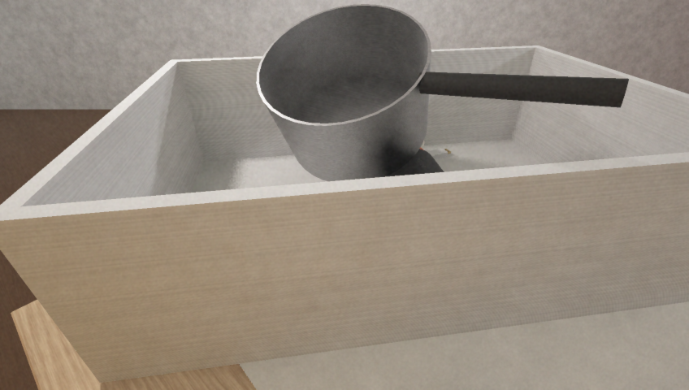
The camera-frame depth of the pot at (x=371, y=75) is 53 centimetres.
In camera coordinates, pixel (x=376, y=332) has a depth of 31 centimetres.
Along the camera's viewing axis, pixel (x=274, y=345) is 30 centimetres out.
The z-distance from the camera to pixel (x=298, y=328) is 29 centimetres.
